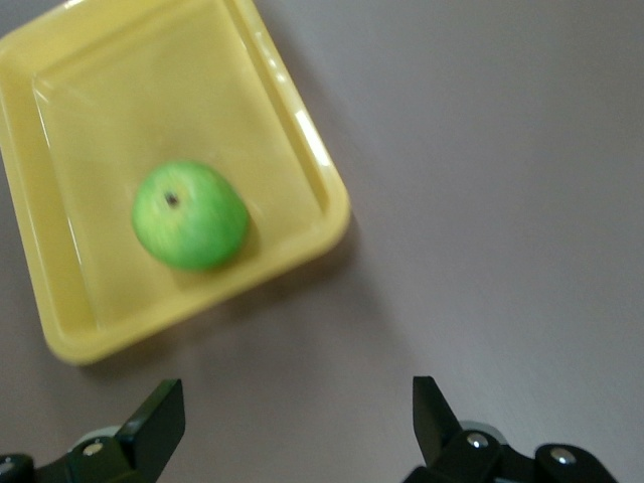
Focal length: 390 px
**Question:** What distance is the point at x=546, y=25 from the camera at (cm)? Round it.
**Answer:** 32 cm.

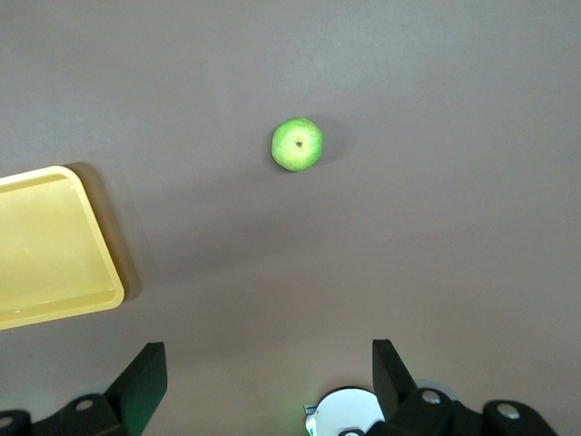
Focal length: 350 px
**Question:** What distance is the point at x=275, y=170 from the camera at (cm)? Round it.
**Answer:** 57 cm.

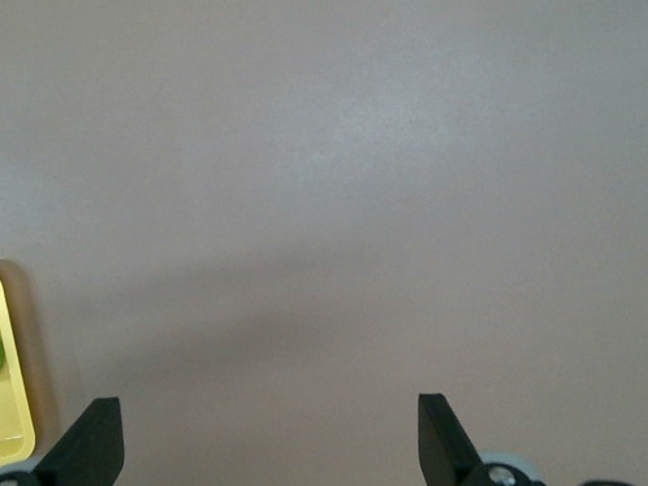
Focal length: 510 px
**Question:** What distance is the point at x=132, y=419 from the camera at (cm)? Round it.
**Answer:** 66 cm.

